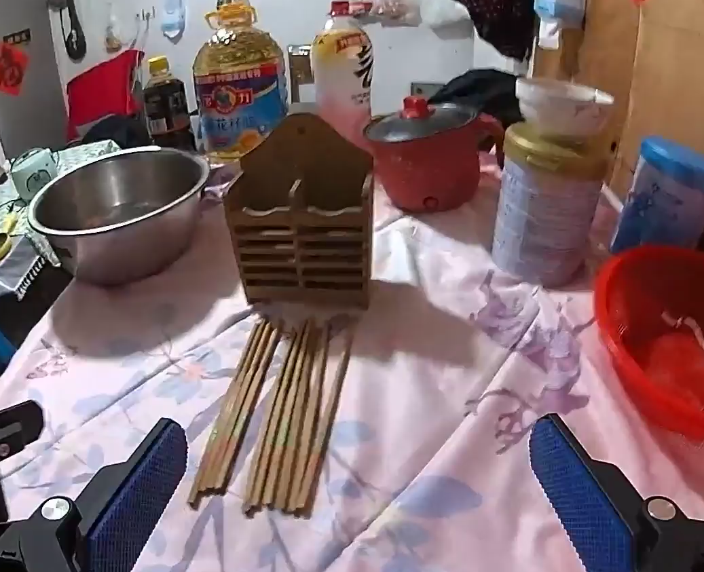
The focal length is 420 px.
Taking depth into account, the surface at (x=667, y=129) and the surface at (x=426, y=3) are 2.090 meters apart.
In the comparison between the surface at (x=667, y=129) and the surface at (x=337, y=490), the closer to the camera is the surface at (x=337, y=490).
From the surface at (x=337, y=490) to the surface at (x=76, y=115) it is 3.117 meters.
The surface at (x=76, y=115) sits 2.310 meters from the camera.
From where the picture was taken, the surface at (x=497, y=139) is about 0.563 meters away.
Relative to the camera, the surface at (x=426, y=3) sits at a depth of 2.045 meters.
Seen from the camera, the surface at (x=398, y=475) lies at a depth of 0.302 meters.
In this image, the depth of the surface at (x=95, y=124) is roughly 2.157 meters.
